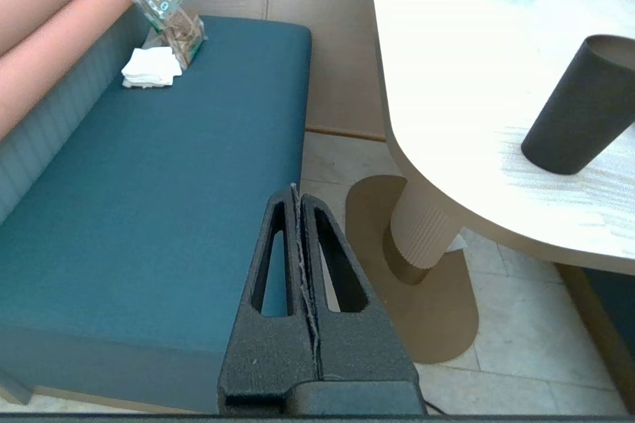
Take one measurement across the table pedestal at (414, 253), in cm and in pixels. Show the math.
True span ≈ 68.1 cm
Edge pixels: (374, 176), (465, 349)
Span in the image = √((465 - 374)² + (349 - 176)²) = 195 px
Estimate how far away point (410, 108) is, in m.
0.454
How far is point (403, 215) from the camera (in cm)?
102.0
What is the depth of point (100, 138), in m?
0.830
